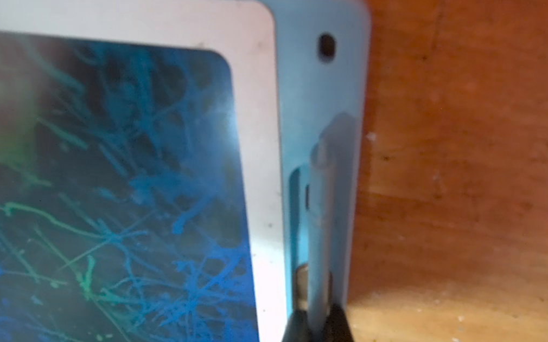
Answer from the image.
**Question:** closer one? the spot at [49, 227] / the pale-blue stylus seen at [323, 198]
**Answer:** The pale-blue stylus seen at [323, 198]

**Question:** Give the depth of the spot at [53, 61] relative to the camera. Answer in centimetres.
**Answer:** About 7.6 cm

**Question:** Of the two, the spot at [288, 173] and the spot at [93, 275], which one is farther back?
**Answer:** The spot at [93, 275]

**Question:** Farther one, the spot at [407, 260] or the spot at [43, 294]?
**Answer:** The spot at [43, 294]

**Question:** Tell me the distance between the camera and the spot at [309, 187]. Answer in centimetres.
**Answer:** About 8.0 cm

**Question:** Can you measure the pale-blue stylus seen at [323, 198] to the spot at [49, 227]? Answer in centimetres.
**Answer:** About 7.8 cm

